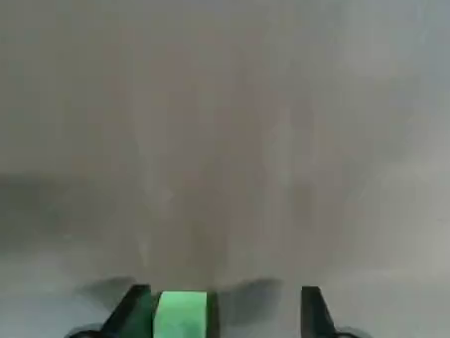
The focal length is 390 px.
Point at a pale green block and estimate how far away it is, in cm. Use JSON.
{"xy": [181, 312], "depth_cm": 14.7}
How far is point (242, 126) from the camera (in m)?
0.146
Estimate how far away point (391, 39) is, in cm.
13.7
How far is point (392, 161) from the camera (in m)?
0.152
